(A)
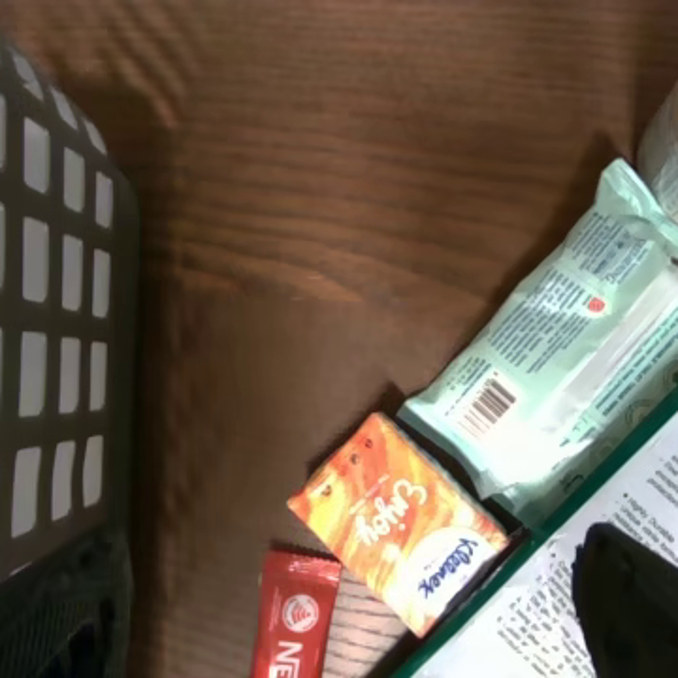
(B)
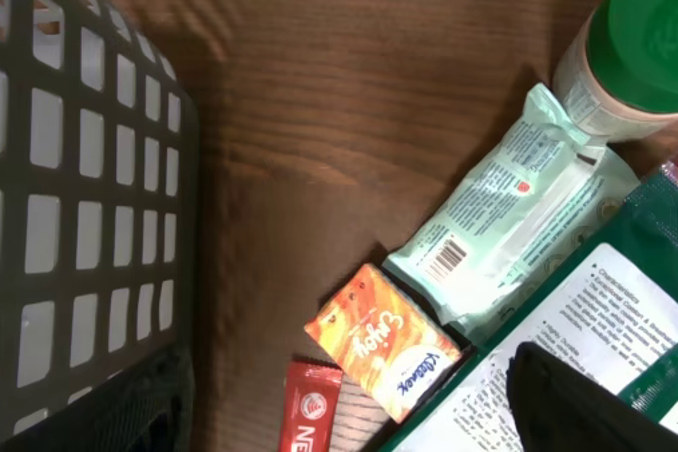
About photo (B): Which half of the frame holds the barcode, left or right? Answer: right
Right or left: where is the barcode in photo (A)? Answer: right
